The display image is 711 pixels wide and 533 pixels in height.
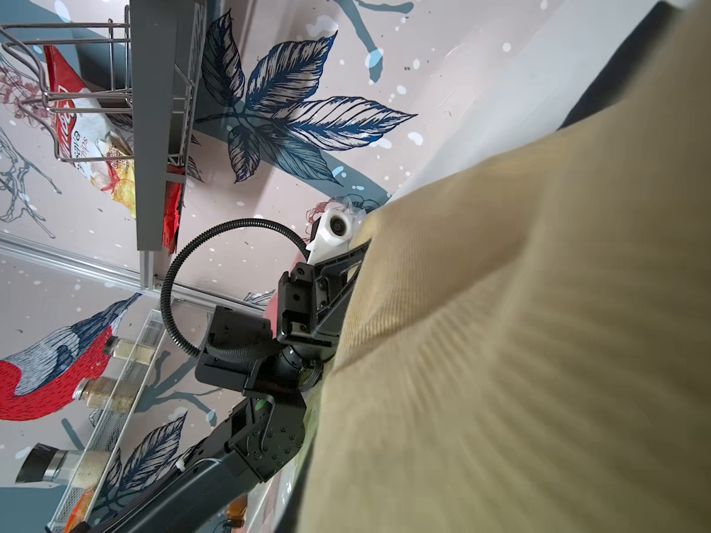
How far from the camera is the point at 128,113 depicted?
0.424 metres

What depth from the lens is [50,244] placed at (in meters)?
0.772

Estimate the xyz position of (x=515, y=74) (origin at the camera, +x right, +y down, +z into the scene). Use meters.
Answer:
(0.195, -0.218, 0.369)

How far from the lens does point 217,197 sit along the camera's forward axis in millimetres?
655

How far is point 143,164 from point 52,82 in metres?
0.223

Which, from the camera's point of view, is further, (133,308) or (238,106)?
(133,308)

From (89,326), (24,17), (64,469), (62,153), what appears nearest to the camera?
(24,17)

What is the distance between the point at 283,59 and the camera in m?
0.443

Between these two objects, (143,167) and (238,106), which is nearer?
(143,167)

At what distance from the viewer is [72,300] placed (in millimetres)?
783

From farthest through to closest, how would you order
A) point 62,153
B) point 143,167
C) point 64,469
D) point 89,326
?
point 89,326 → point 64,469 → point 62,153 → point 143,167

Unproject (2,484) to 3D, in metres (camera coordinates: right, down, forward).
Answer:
(-0.724, 0.418, 0.598)

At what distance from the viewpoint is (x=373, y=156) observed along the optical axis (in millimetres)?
553

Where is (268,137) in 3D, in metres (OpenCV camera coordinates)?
(-0.159, -0.220, 0.540)

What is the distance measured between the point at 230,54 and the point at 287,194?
25.3 cm

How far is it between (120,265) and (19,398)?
34.4 cm

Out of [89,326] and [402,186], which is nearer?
[402,186]

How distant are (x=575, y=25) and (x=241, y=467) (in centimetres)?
53.5

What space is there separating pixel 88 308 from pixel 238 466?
0.797 m

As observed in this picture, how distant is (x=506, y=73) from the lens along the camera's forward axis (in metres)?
0.383

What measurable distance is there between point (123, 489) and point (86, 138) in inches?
28.40

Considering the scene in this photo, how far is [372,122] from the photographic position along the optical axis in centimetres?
50.8

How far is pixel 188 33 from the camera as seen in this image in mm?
283
